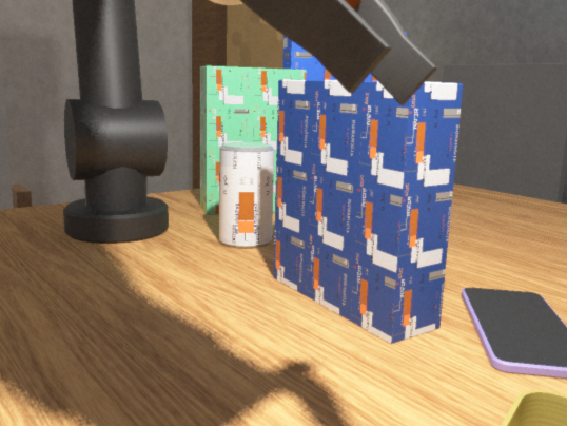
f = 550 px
* **nearest to cam (the spot at (x=163, y=424)|the spot at (x=251, y=113)):** the spot at (x=163, y=424)
* **line length the box @ (x=366, y=200) to the phone @ (x=527, y=335):** 16.3 cm
* **measured depth of the box @ (x=366, y=200):** 43.2 cm
